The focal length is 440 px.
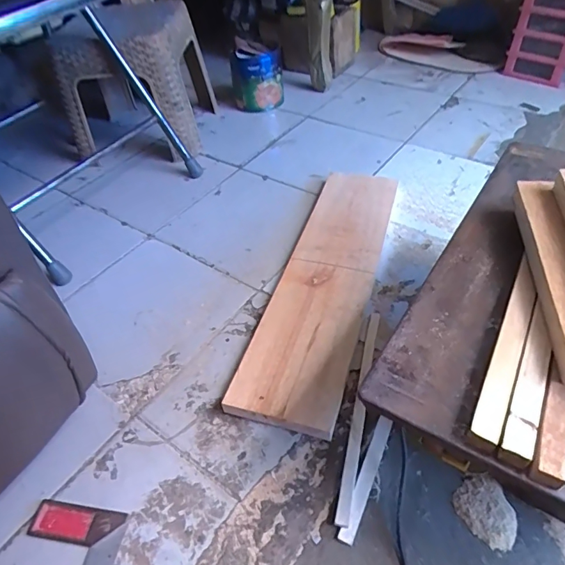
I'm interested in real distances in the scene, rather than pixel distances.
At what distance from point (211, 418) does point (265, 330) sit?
0.516ft

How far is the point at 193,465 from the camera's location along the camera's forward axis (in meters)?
0.593

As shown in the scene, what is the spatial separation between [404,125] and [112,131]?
0.920 meters

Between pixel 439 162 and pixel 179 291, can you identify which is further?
pixel 439 162

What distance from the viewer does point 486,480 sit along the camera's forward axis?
1.813 ft

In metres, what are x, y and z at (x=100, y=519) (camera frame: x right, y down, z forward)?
(-0.227, 0.296, 0.546)

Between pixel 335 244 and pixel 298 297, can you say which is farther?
pixel 335 244

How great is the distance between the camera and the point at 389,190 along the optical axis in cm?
94.9

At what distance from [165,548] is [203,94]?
4.510 feet

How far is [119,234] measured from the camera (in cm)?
96.4

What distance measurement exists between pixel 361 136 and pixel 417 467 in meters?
0.829

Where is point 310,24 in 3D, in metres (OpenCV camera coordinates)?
(0.080, -0.740, 1.259)

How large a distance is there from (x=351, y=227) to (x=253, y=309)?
0.840 ft

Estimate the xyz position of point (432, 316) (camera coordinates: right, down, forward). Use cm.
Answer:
(15.4, 3.4, 44.9)

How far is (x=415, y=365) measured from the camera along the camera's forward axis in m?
0.414

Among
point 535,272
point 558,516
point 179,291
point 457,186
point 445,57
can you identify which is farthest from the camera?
point 445,57

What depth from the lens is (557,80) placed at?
1.240m

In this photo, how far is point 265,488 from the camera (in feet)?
1.879

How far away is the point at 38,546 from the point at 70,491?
0.218 ft

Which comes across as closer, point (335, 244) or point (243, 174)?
point (335, 244)

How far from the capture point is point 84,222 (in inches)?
38.50

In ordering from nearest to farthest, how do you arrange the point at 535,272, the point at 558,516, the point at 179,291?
the point at 535,272 < the point at 558,516 < the point at 179,291

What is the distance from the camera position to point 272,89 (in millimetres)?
1295
